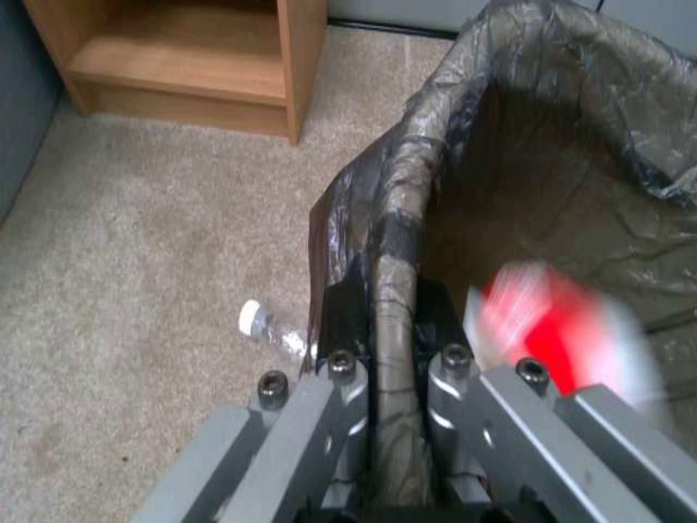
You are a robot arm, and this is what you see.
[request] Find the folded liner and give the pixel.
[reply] 395,219
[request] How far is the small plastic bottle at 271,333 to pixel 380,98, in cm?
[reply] approx. 39.9 centimetres
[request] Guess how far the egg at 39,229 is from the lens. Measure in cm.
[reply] There isn't an egg in this view.
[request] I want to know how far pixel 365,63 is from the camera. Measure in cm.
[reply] approx. 70.2 centimetres
